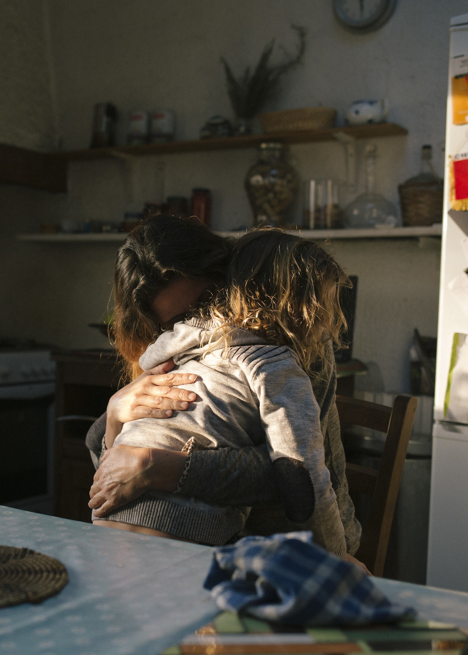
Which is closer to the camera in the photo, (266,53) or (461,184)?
(461,184)

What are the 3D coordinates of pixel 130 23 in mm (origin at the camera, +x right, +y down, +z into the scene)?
(-556, -1636, 3342)

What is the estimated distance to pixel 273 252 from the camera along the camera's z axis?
1003 millimetres

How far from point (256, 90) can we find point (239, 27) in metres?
0.43

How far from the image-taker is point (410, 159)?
265 cm

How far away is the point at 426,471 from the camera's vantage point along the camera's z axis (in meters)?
2.12

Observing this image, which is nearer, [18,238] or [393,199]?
[393,199]

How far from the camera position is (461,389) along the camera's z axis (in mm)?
1719

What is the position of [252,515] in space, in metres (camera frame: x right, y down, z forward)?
(0.03, 0.32, 1.06)

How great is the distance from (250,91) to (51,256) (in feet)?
5.12

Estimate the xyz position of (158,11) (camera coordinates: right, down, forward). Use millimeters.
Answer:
(-393, -1653, 3252)

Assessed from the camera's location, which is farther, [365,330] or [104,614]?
[365,330]

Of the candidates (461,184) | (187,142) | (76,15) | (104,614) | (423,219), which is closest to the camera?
(104,614)

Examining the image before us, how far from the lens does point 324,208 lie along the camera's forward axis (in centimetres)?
264

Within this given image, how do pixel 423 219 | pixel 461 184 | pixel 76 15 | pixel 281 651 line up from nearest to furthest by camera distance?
pixel 281 651 < pixel 461 184 < pixel 423 219 < pixel 76 15

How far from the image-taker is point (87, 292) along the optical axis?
352 centimetres

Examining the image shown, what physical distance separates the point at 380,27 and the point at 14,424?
2.44 metres

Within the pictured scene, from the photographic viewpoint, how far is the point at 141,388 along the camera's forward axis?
1119mm

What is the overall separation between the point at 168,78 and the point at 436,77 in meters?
1.38

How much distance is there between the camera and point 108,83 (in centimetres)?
344

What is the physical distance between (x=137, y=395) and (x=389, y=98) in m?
2.10

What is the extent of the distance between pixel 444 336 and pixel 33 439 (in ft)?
6.87

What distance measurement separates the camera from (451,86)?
174 cm
